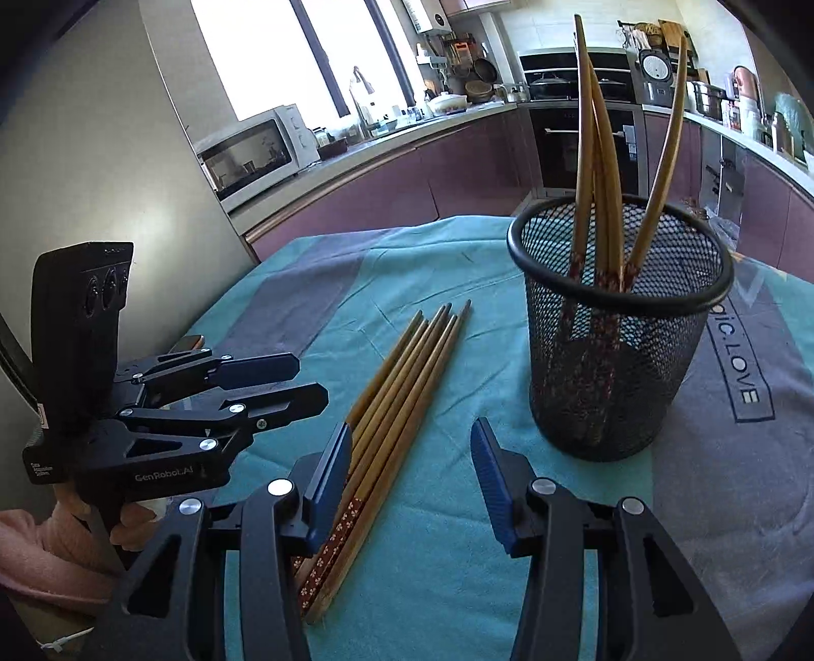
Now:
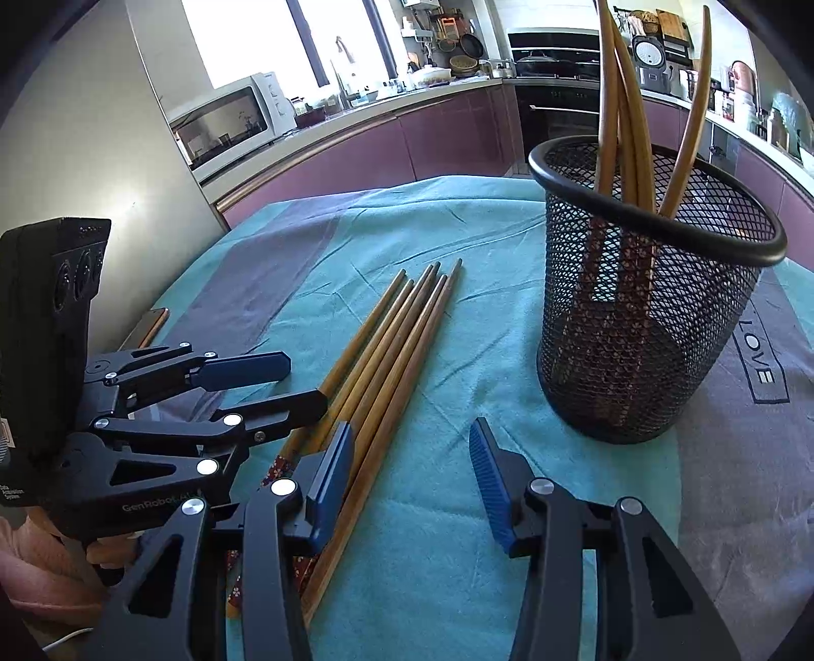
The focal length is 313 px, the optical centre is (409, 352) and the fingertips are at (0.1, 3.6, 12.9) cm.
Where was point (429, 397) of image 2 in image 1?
[437, 422]
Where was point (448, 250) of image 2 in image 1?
[459, 291]
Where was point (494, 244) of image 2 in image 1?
[500, 285]
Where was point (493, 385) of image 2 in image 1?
[491, 412]
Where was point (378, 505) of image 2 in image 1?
[391, 509]
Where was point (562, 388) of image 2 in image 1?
[547, 414]
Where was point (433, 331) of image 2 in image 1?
[443, 365]
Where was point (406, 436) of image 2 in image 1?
[416, 453]
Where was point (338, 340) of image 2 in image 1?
[363, 373]
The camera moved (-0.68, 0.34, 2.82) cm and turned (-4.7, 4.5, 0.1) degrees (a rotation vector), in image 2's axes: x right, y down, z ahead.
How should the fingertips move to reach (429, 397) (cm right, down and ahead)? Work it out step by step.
Match in image 1: (437, 422)
Lens distortion: small
With the camera's turn undone = (437, 422) rotated by (4.7, -4.5, -0.1) degrees = (412, 395)
Shift in x = 412 - 429 = -17 px
Pixels from centre = 412 - 409 = 3 px
Depth = (focal length * move right - pixels from centre * move ahead) / shift = (313 * (-0.68) - 3 * 2.82) / (-17) = (-212.84 - 8.46) / (-17) = -221.3 / (-17) = 13.0 cm
Right of the camera = (x - centre x) * depth / focal length = (429 - 409) * 13.0 / 313 = 0.8 cm
Down from the camera = (y - centre y) * depth / focal length = (397 - 352) * 13.0 / 313 = 1.9 cm
From the fingertips = (right, down, depth) - fingertips = (0.8, 1.9, 13.0) - (0.1, 3.6, 12.9) = (0.7, -1.7, 0.1) cm
If I closed now, would that point be between the fingertips? maybe
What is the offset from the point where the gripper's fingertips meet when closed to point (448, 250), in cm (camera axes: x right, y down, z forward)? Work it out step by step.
Match in image 1: (459, 291)
Lens distortion: too large to triangulate
Depth ~ 20.0 cm
Right of the camera ~ 2.6 cm
Down from the camera ~ -6.8 cm
From the fingertips = (right, down, depth) - fingertips = (2.6, -6.8, 20.0) - (0.1, 3.6, 12.9) = (2.5, -10.4, 7.1) cm
If I closed now, would that point be between the fingertips? no
